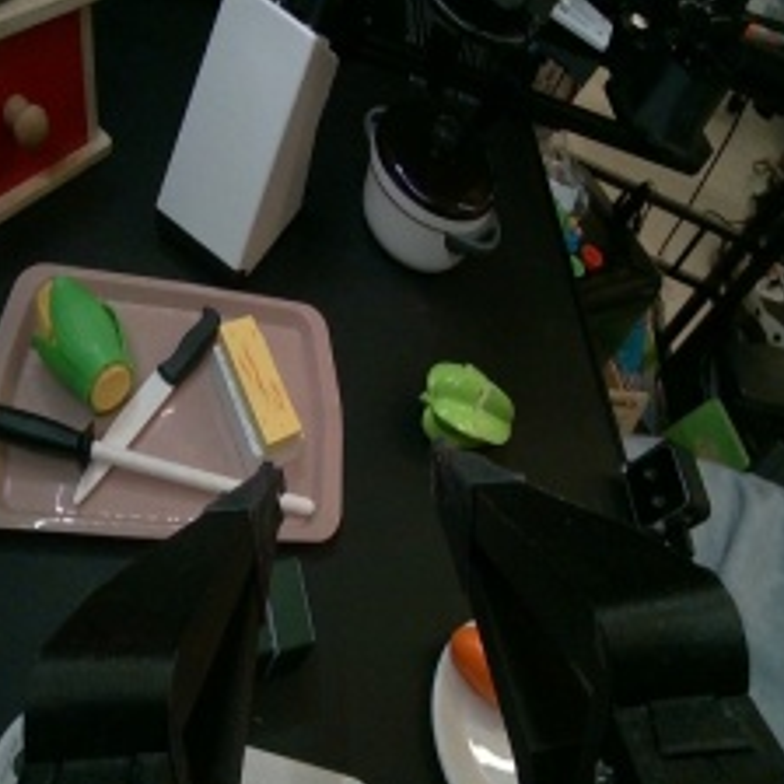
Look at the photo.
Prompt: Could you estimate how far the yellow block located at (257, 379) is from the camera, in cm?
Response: Looks like 37.6 cm.

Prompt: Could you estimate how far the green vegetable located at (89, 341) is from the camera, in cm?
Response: Looks like 34.2 cm.

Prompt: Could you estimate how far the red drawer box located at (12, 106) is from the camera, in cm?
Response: Looks like 37.5 cm.

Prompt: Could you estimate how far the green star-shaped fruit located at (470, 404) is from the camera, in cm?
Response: Looks like 41.5 cm.

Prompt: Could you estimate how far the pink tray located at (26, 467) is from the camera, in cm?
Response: Looks like 33.4 cm.

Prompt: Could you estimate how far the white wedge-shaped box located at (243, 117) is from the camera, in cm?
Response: Looks like 40.5 cm.

